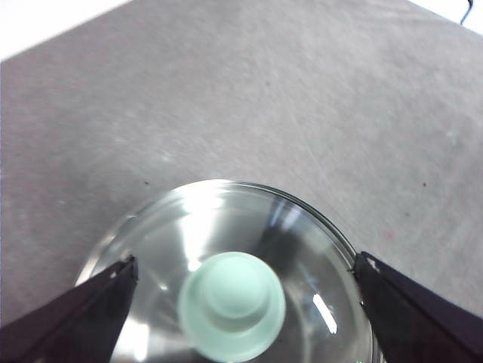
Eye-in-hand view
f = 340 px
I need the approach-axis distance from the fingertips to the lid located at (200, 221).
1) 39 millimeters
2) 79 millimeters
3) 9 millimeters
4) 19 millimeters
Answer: 2)
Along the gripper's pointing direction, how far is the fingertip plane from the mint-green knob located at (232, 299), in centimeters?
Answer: 0.9 centimeters
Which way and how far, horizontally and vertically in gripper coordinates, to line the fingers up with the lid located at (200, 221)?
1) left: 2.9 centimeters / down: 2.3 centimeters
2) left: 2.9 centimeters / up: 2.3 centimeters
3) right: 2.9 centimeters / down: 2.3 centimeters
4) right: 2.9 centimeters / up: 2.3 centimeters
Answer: 1)
